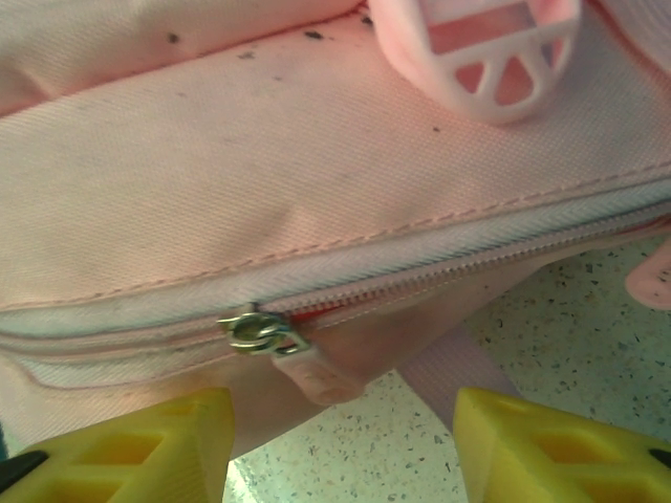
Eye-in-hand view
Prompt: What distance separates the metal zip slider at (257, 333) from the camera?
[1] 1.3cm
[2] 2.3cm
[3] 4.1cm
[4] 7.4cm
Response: 4

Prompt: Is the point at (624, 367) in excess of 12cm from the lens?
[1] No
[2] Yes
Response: 2

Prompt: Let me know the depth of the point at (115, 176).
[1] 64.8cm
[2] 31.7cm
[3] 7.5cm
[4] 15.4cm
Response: 3

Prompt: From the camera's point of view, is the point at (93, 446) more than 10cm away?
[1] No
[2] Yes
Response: 1

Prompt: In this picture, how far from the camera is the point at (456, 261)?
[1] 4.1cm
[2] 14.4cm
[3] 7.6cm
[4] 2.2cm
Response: 3

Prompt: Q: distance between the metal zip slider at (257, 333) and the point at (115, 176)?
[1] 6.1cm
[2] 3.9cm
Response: 2

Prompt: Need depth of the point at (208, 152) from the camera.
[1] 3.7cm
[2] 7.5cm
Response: 2

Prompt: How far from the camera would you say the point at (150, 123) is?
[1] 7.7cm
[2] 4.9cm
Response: 1

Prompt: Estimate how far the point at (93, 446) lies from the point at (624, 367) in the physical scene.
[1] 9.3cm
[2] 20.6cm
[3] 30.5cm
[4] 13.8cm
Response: 2

